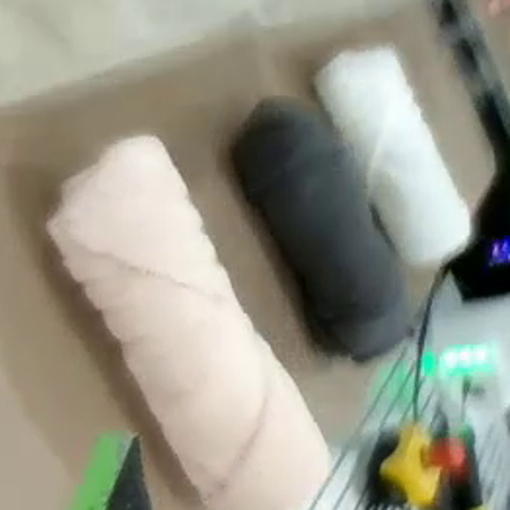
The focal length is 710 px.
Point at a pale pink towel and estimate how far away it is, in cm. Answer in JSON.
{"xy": [226, 401], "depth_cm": 34.8}
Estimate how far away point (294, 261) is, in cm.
52.6
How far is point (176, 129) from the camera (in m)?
0.470
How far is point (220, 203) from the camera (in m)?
0.491
